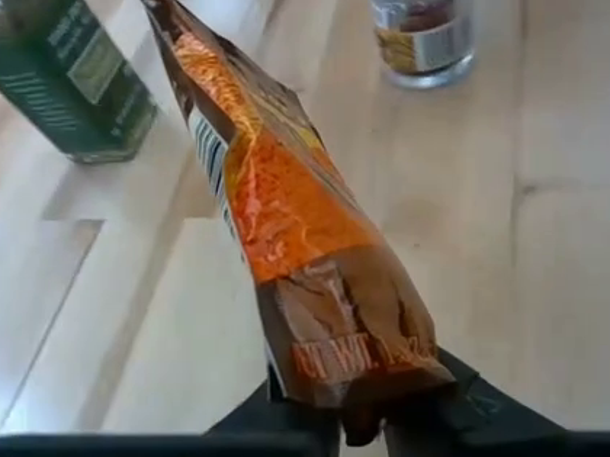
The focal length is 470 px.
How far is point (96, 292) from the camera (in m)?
0.194
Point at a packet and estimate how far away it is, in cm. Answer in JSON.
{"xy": [349, 330], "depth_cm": 6.7}
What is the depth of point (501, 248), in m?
0.153
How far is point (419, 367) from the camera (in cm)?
6.8
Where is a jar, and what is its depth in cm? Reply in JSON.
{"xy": [423, 16], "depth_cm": 17.7}
